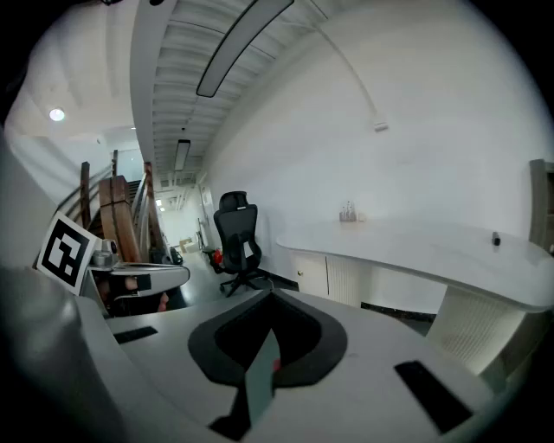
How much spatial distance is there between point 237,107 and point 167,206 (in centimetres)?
398.3

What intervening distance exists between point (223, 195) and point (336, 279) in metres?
1.105

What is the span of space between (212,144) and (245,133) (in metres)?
1.273

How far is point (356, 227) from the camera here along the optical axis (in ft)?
2.121

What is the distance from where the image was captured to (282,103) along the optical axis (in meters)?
0.996

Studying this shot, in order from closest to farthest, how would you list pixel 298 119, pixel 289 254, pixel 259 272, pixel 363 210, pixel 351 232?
pixel 351 232 → pixel 363 210 → pixel 298 119 → pixel 289 254 → pixel 259 272

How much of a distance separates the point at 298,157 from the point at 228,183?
135.3 centimetres

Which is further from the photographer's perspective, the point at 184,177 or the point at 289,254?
the point at 184,177

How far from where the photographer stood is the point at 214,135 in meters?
2.127

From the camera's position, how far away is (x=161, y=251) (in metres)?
1.602

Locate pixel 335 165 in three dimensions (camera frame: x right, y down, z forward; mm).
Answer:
(422, -413, 842)

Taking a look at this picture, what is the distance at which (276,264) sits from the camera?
154.2 centimetres

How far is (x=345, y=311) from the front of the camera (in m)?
0.065

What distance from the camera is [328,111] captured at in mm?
755

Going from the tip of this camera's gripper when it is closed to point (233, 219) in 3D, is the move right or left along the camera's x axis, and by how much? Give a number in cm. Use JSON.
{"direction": "left", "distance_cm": 40.2}

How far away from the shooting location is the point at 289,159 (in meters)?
1.105

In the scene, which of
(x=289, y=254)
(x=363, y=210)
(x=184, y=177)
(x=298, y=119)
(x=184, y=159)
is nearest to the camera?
(x=363, y=210)

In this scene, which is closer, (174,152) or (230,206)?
(230,206)

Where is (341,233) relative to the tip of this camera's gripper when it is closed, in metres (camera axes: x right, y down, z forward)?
(0.321, -0.006, 0.484)

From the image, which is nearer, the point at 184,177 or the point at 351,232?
the point at 351,232

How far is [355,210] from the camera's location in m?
0.812

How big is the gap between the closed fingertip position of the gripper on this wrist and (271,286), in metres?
1.525

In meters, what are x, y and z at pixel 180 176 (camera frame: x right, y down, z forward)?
(-2.891, -1.406, 3.307)

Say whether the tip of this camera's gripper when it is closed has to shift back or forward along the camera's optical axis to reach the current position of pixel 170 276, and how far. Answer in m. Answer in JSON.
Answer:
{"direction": "forward", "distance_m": 0.026}

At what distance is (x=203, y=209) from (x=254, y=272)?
2371 millimetres

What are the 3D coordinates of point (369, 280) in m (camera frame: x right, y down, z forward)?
(0.646, 0.399, 0.754)

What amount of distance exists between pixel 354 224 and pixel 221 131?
2486mm
